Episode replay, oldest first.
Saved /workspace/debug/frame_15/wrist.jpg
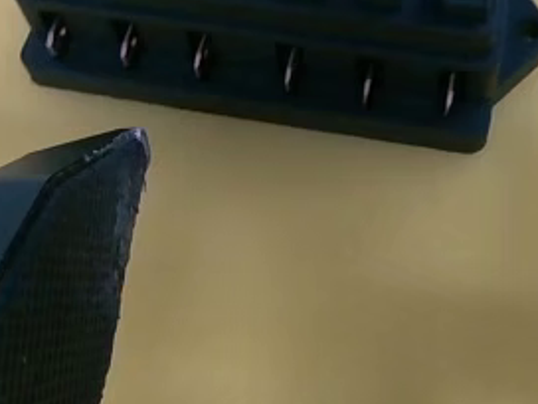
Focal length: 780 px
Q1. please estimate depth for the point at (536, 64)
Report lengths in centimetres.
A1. about 14.6 cm

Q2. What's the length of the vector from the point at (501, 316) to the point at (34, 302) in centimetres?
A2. about 8.1 cm

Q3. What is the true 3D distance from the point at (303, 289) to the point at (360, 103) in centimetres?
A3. about 3.5 cm

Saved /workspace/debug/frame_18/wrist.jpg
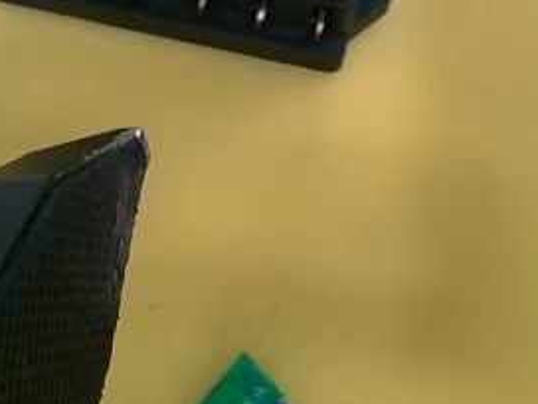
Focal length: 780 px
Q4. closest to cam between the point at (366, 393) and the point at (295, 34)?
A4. the point at (366, 393)

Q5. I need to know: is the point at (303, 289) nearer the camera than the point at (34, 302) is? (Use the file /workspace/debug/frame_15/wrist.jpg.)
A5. no

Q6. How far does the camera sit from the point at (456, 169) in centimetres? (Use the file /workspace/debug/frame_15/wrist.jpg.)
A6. about 14.1 cm

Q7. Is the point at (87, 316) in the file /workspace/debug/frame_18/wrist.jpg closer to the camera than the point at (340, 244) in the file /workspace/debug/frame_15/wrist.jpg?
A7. yes

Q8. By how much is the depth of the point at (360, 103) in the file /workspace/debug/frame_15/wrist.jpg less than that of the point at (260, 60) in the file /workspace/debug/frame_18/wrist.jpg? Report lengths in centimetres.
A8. 5.6 cm

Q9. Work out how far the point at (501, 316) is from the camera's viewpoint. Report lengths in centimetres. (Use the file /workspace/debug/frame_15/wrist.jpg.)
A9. about 12.6 cm

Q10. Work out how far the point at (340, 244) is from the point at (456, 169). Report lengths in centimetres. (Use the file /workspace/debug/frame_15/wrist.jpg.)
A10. about 2.6 cm

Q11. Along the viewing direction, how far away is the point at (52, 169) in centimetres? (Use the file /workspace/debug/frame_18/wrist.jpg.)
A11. about 8.0 cm

